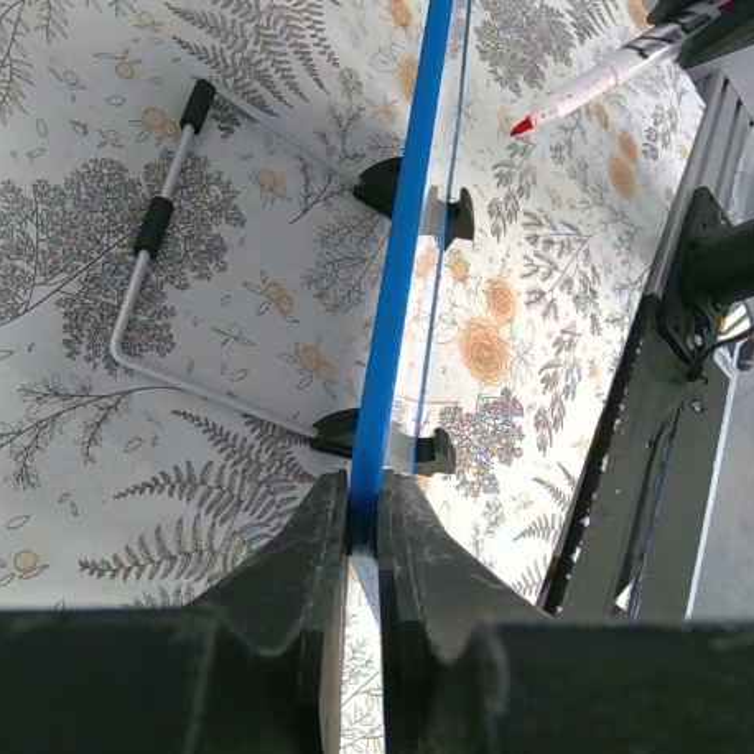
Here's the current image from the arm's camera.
- gripper tip distance to the marker (millimetres): 168
